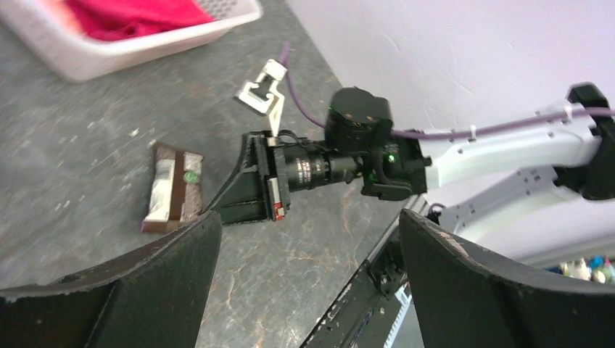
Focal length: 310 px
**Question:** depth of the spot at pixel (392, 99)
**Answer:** 33.1 in

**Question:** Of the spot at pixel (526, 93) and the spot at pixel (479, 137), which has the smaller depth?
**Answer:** The spot at pixel (479, 137)

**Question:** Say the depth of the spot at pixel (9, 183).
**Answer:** 11.3 in

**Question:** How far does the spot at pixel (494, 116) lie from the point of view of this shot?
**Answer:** 28.9 in

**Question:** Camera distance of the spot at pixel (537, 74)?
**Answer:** 26.3 in

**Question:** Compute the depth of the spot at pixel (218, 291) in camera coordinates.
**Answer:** 14.7 in

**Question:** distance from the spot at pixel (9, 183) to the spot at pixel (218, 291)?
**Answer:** 9.1 in

